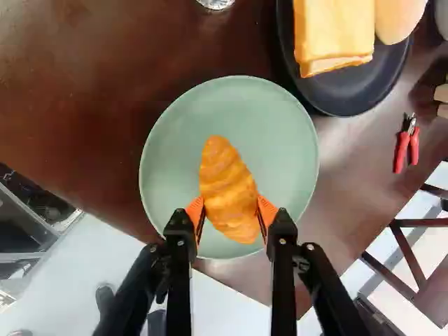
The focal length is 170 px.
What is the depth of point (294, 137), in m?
0.243
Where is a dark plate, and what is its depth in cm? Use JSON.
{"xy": [348, 91], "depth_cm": 25.7}
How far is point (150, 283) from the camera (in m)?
0.115
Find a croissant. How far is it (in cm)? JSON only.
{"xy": [227, 187], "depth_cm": 16.5}
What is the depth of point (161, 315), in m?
0.994
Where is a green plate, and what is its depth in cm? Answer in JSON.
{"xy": [267, 124], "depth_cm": 22.6}
